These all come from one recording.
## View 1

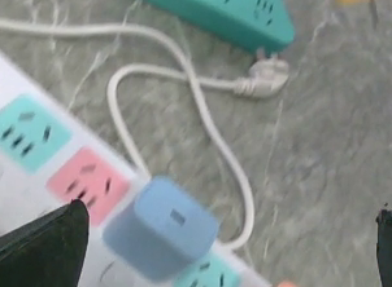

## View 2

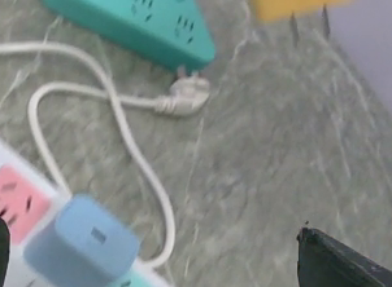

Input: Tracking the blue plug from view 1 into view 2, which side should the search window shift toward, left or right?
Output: Left.
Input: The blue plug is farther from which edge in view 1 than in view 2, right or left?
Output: Left.
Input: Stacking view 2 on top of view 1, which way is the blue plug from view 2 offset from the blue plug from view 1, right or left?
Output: Left.
